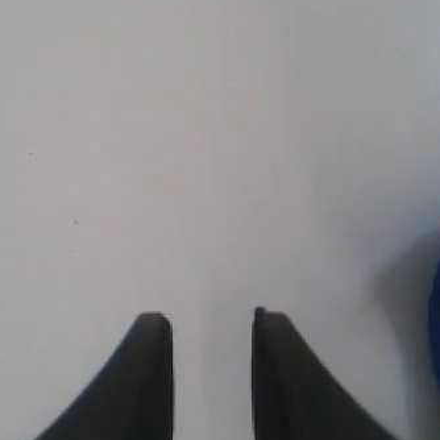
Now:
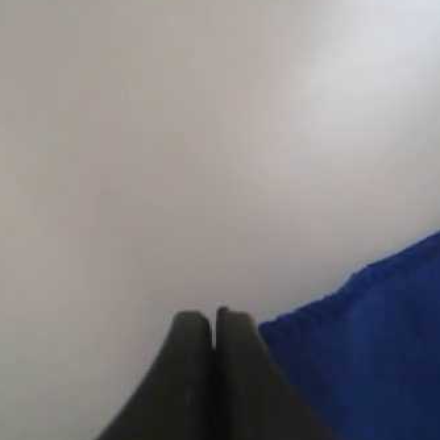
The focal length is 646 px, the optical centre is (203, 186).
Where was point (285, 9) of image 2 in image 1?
out of view
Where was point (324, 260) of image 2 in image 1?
out of view
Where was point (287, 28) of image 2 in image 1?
out of view
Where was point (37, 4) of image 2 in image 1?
out of view
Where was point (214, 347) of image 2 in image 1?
on the gripper
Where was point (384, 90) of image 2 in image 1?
out of view
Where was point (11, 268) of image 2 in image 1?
[324, 52]
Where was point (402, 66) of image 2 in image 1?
out of view
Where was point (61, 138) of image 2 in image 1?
out of view
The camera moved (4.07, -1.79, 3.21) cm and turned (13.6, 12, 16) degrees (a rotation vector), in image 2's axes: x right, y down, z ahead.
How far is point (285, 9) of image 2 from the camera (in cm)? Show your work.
Same point in image 1: out of view, so can't triangulate
Depth by eye ≈ 24.4 cm
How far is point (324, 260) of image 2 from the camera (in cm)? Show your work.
Same point in image 1: out of view, so can't triangulate
Depth by eye ≈ 19.3 cm
